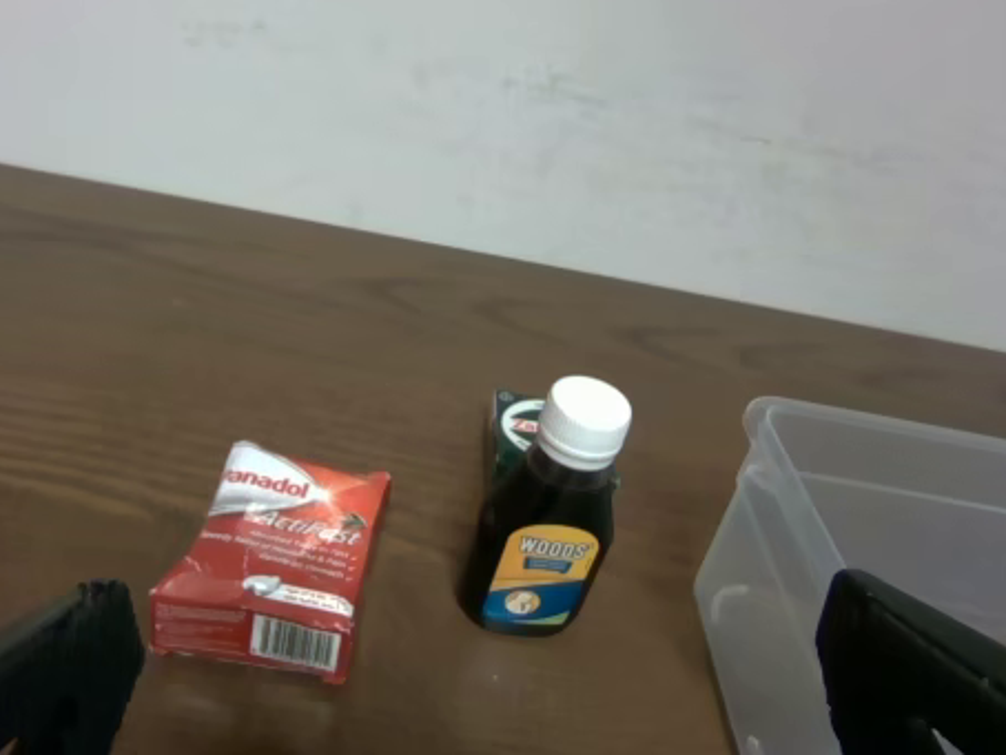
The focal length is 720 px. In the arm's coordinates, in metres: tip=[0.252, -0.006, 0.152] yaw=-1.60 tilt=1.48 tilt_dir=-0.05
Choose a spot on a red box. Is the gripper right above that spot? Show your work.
Red box: at (275, 561)
Where the gripper would land: below the image
Gap right in the image ≈ -0.038 m
Gap up in the image ≈ 0.117 m
Image right, in the arm's axes = (cos(yaw), sin(yaw)) = (cos(-1.60), sin(-1.60)) = (-0.029, -1.000)
Image up, in the arm's axes = (-sin(yaw), cos(yaw)) = (1.000, -0.029)
Move = gap right × image right + gap up × image up = -0.038 × (-0.029, -1.000) + 0.117 × (1.000, -0.029) = (0.118, 0.035) m
Target = tip + move = (0.252, -0.006) + (0.118, 0.035) = (0.370, 0.029) m
Distance to move = √(0.118² + 0.035²) = 0.123 m
Lined up (within 0.02 m)? 0.123 ≥ 0.02, so no
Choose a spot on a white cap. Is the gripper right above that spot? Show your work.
White cap: at (586, 419)
Where the gripper would land: below the image
Gap right in the image ≈ 0.056 m
Gap up in the image ≈ 0.135 m
Image right, in the arm's axes = (cos(yaw), sin(yaw)) = (cos(-1.60), sin(-1.60)) = (-0.029, -1.000)
Image up, in the arm's axes = (-sin(yaw), cos(yaw)) = (1.000, -0.029)
Move = gap right × image right + gap up × image up = 0.056 × (-0.029, -1.000) + 0.135 × (1.000, -0.029) = (0.133, -0.060) m
Target = tip + move = (0.252, -0.006) + (0.133, -0.060) = (0.385, -0.066) m
Distance to move = √(0.133² + (-0.060)²) = 0.146 m
Lined up (within 0.02 m)? 0.146 ≥ 0.02, so no
